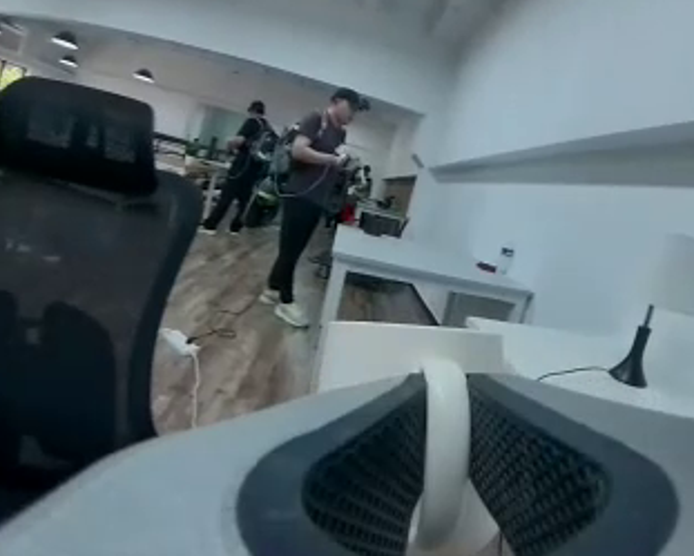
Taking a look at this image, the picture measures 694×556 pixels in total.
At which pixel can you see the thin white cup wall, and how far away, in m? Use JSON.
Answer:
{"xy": [442, 452], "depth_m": 0.104}

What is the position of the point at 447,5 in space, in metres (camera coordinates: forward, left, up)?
(2.522, -0.852, 2.652)

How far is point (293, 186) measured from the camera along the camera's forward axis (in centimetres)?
223.9

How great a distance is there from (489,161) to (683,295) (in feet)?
6.072

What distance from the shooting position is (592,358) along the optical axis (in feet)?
2.370

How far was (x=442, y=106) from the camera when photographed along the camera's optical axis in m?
3.532

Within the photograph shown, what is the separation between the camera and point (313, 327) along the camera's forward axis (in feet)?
7.893

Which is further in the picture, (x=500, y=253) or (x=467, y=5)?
(x=467, y=5)

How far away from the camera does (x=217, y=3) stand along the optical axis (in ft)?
10.297

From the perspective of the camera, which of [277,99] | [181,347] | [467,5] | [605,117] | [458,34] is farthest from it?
[277,99]

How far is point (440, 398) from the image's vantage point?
0.105 meters

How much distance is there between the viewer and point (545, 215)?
57.96 inches

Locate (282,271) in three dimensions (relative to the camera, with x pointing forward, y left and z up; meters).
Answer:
(2.414, 0.448, 0.042)

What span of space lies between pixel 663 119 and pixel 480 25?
296.6 cm

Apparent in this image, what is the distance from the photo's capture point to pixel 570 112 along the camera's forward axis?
3.646 feet

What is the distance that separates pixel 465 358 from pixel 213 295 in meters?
2.564

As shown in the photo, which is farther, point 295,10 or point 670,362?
point 295,10

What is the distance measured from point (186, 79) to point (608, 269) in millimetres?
4662
